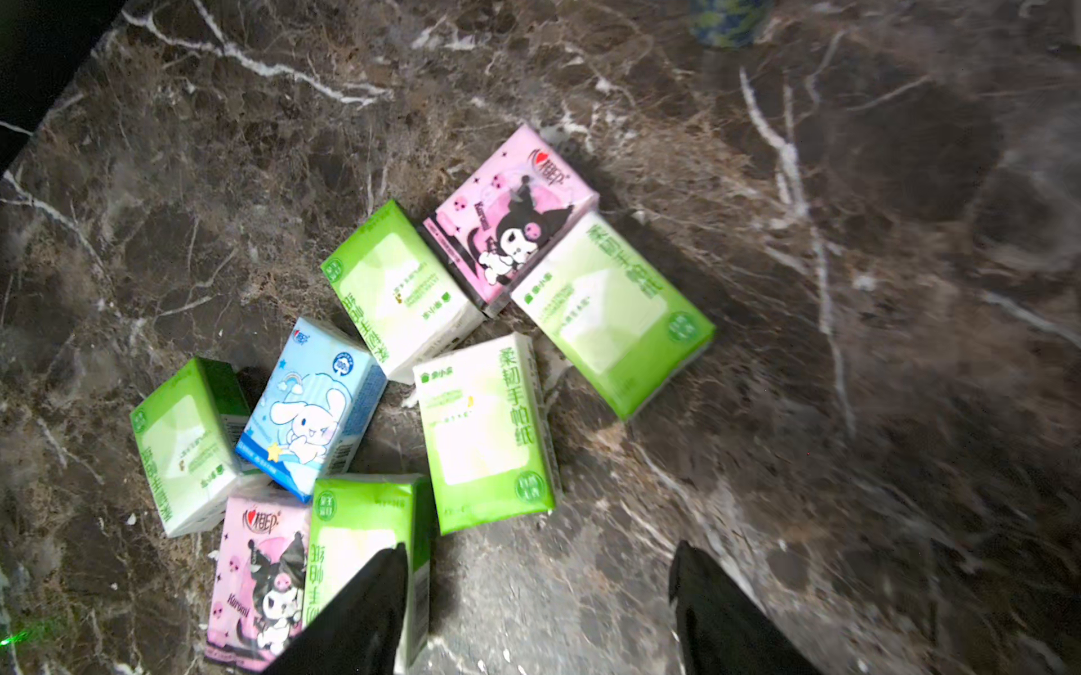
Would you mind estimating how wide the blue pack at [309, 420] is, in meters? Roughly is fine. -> 0.05 meters
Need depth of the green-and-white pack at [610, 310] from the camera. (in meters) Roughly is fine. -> 0.16 meters
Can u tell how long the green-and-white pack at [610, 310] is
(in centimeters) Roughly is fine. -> 7 centimeters
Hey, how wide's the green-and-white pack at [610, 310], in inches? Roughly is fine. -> 2 inches
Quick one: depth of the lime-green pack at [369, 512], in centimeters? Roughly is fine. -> 17 centimeters
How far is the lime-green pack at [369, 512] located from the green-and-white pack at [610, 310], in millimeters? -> 135 millimeters
